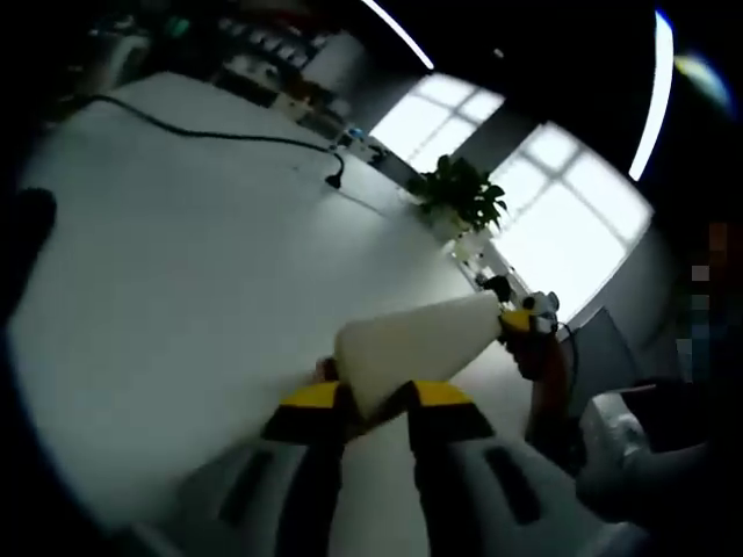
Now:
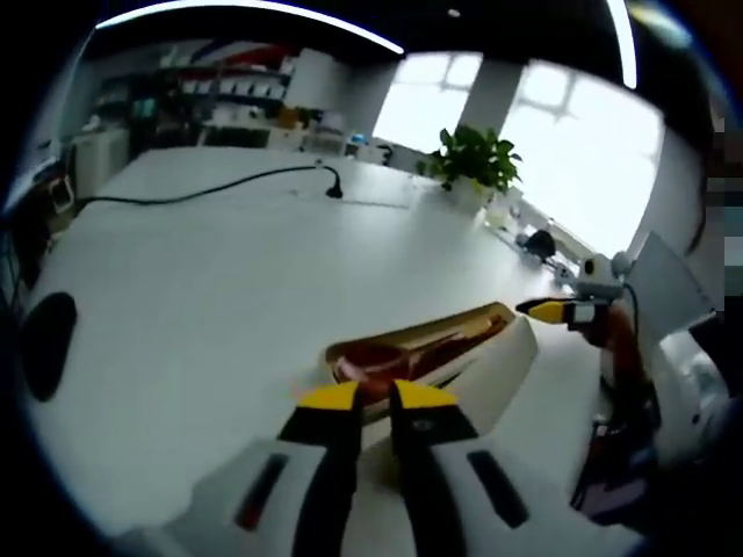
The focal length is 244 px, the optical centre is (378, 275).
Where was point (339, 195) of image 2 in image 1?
[337, 185]
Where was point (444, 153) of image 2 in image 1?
[437, 178]
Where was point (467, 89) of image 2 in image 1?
[476, 124]
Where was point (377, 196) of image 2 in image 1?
[367, 197]
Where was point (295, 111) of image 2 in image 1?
[308, 85]
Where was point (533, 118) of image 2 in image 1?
[528, 174]
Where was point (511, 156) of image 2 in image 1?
[497, 201]
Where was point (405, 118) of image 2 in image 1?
[406, 130]
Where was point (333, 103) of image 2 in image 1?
[346, 91]
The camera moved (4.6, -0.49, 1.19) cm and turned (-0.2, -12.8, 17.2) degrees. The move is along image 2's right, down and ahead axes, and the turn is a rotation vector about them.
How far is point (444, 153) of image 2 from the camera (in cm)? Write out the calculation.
Match in image 1: (437, 178)
Lens distortion: too large to triangulate
Depth by eye ≈ 90.2 cm
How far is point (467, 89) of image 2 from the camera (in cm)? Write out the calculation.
Match in image 1: (476, 124)
Lens distortion: too large to triangulate
Depth by eye ≈ 236.6 cm
